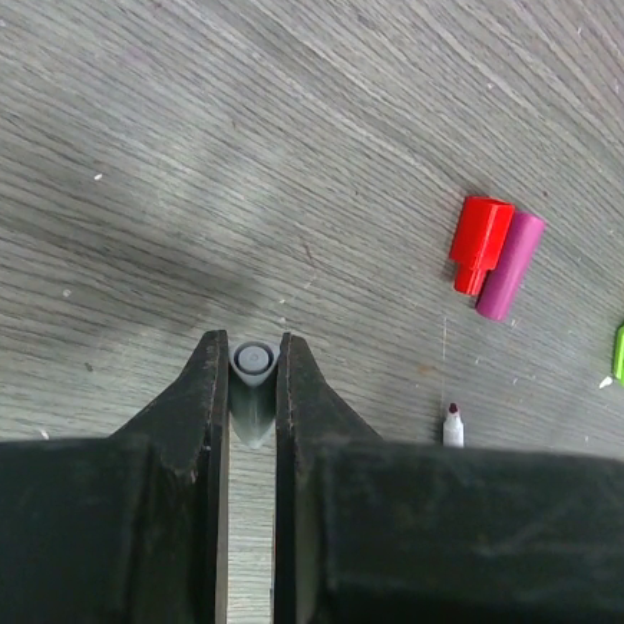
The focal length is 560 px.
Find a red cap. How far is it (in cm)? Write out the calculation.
Pixel: (484, 221)
Opposite edges: (461, 292), (491, 199)
Size in pixels = sqrt((491 - 461)^2 + (292 - 199)^2) = 98 px
Actual size: about 3.4 cm
Distance = focal length * actual size / size in pixels = 560 * 3.4 / 98 = 19.4 cm
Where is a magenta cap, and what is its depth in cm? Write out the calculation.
Pixel: (525, 230)
Opposite edges: (488, 318), (532, 215)
Size in pixels = sqrt((532 - 488)^2 + (318 - 215)^2) = 112 px
Actual size: about 4.1 cm
Distance = focal length * actual size / size in pixels = 560 * 4.1 / 112 = 20.5 cm
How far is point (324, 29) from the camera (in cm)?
14.6
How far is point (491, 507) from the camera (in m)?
0.032
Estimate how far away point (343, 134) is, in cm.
16.1
